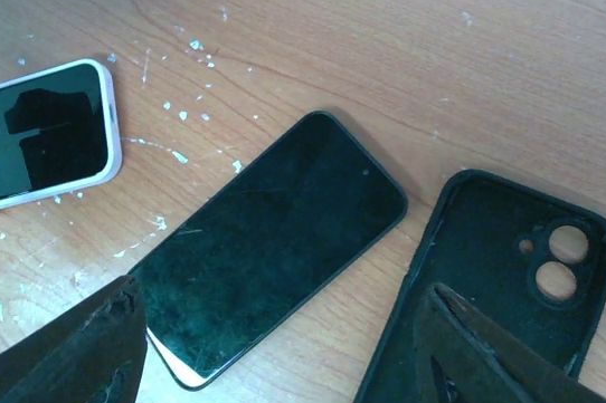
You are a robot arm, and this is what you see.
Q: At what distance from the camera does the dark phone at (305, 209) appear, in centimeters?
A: Roughly 21.9 cm from the viewpoint.
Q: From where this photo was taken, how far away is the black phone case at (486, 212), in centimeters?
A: The black phone case at (486, 212) sits about 20.2 cm away.
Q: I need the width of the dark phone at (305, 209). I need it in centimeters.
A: roughly 7.0 cm
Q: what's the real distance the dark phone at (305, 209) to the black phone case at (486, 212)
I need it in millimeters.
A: It's about 85 mm.
